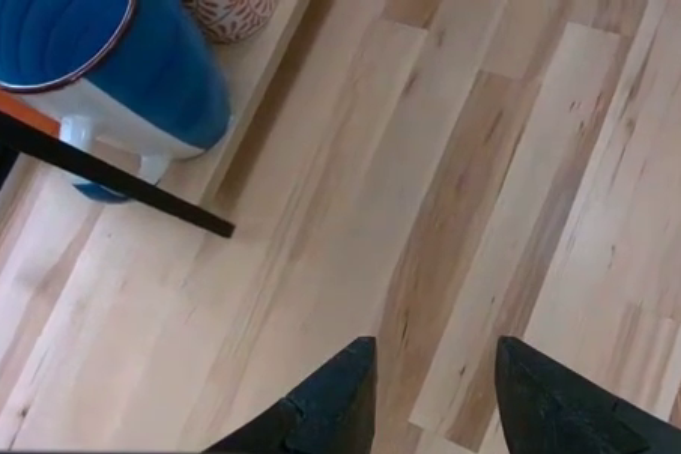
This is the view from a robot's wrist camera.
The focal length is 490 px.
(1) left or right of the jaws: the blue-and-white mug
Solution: The blue-and-white mug? left.
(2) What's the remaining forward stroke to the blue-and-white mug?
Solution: Roughly 12.0 cm.
